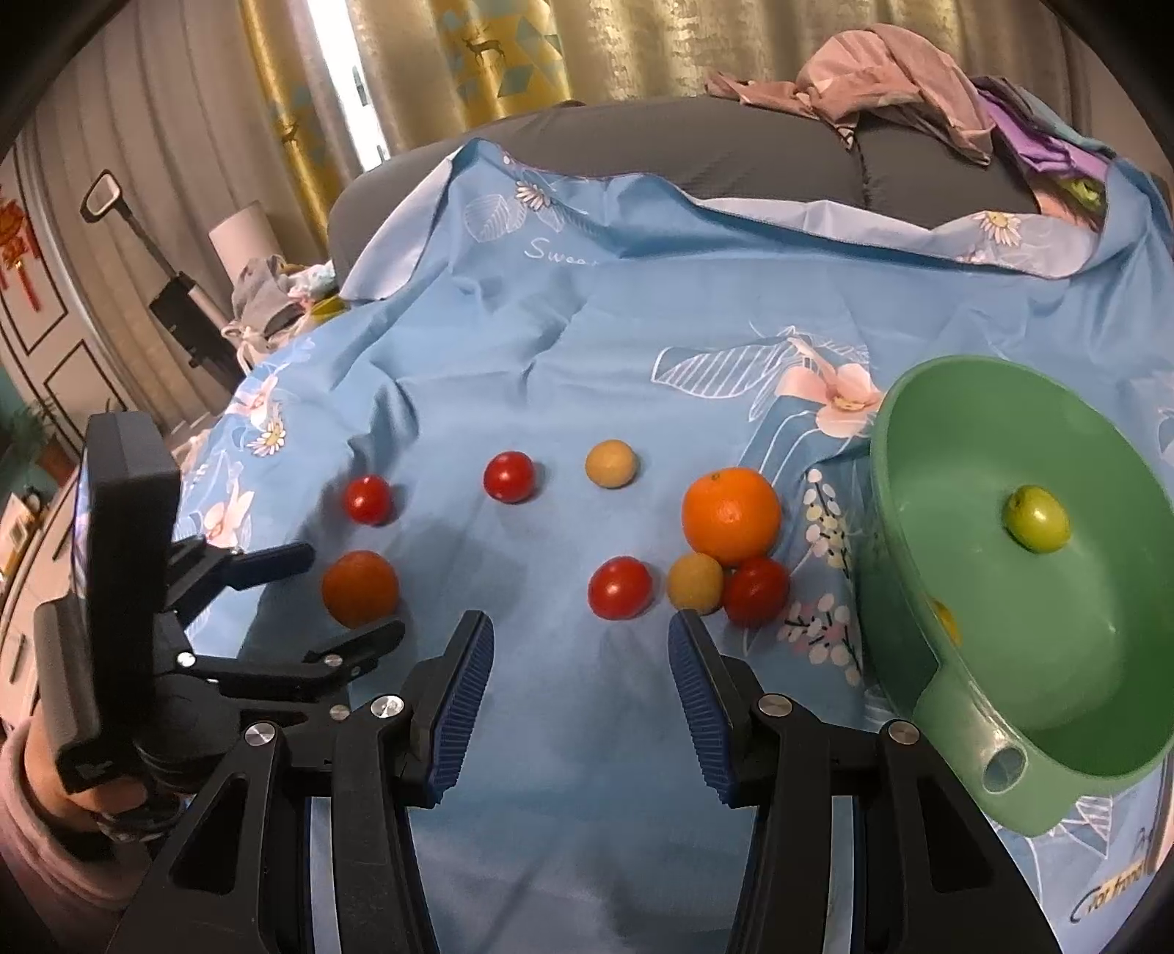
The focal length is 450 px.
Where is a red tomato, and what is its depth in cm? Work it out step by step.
Location: (621, 587)
Edges: (587, 588), (654, 588)
Size in pixels = 654 - 587 = 67 px
Actual size ~ 2.8 cm
Distance = focal length * actual size / size in pixels = 450 * 2.8 / 67 = 18.8 cm
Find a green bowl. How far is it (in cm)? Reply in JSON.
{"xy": [916, 439], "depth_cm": 17.3}
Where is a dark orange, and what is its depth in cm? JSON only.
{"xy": [360, 599], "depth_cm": 19.8}
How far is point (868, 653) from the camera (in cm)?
13.5
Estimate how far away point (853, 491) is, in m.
0.18
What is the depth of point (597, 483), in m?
0.24
